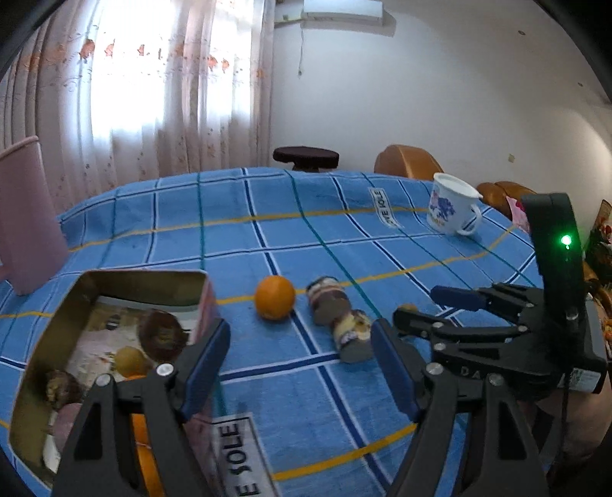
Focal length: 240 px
Range to the point at (284,235)?
A) 168 millimeters
B) 316 millimeters
B)
Range to the point at (462,98)?
A) 1557 millimeters
B) 801 millimeters
A)
Range to the point at (178,124)?
A) 504 millimeters
B) 1011 millimeters
B)
Range to the point at (138,304)?
A) 187 millimeters
B) 270 millimeters
A)
Range to the point at (409,185)?
A) 224 millimeters
B) 1646 millimeters
C) 435 millimeters
D) 847 millimeters
C)
Range to the point at (488,202)?
A) 1244 millimeters
B) 875 millimeters
C) 1768 millimeters
D) 615 millimeters
C)
Distance between the point at (409,185) and the point at (284,235) please
A) 171 millimeters
B) 305 millimeters
B)
